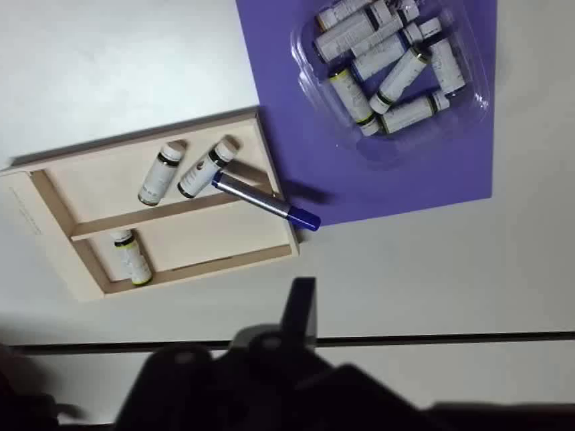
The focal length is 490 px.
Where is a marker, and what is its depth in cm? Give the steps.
Location: (301, 218)
Endpoints: (214, 176), (319, 227)
Size in the image = √((319 − 214)² + (227 − 176)²) = 117 px
Physical size ≈ 12.9 cm
Distance = focal length × physical size / size in the image = 490 × 12.9 / 117 = 54.0 cm
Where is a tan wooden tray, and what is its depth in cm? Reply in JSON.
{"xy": [206, 236], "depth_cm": 61.0}
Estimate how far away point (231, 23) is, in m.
0.486
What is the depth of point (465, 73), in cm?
50.9
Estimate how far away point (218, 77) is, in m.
0.513
